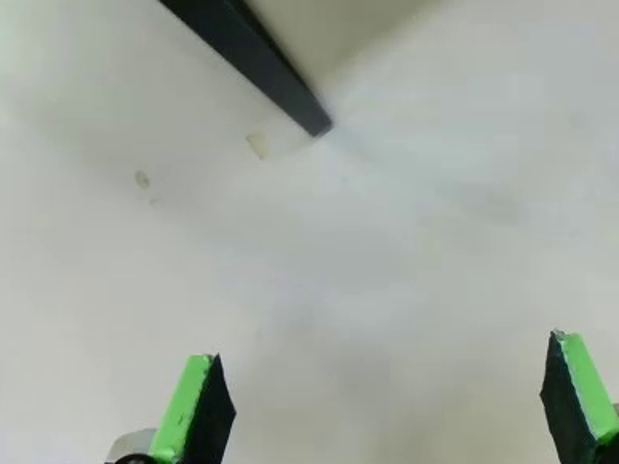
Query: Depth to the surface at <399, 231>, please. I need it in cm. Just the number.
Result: 24.2
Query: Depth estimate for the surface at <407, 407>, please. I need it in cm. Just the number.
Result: 23.8
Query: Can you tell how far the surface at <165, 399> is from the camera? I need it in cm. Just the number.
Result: 26.3
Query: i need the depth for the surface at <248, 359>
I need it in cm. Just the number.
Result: 25.4
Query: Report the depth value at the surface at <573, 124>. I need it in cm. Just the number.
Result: 22.6
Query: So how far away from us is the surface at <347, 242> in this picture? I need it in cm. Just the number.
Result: 24.7
